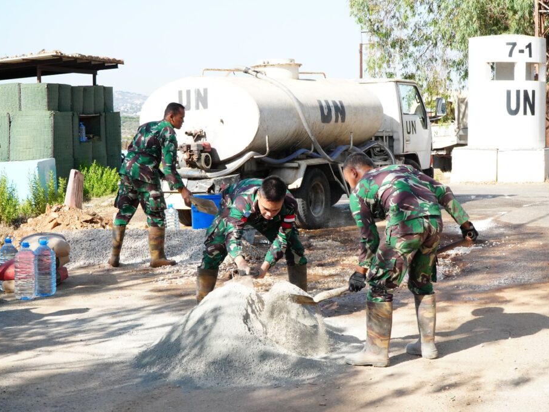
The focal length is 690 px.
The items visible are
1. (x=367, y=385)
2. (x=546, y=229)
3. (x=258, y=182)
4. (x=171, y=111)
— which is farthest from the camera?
(x=546, y=229)

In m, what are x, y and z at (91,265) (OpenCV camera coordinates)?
(-2.31, 0.75, 8.77)

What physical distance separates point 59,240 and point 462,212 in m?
4.86

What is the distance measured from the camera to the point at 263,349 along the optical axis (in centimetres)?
468

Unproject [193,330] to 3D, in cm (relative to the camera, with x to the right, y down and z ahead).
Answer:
(-57, 87, 485)

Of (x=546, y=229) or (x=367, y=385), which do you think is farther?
(x=546, y=229)

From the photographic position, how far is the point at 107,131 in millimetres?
18610

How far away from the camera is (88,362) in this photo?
497cm

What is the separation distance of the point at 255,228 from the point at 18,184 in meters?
10.1

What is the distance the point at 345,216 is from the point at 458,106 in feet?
41.6

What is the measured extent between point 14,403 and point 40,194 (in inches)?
368

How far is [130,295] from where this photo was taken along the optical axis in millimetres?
7120

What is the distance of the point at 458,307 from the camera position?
6238 millimetres

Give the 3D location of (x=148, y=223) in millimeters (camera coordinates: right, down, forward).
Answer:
(-1490, 203, 8198)

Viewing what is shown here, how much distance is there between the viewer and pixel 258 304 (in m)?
5.10

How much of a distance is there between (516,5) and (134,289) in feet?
66.2

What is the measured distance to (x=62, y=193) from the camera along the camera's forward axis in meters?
13.7

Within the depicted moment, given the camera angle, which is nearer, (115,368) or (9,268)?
(115,368)

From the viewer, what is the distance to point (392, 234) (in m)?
4.52

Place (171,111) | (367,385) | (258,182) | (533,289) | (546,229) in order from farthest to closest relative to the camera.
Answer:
(546,229)
(171,111)
(533,289)
(258,182)
(367,385)

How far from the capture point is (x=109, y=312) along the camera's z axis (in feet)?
21.0

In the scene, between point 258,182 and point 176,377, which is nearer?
point 176,377

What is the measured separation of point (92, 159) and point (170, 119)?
33.4 ft
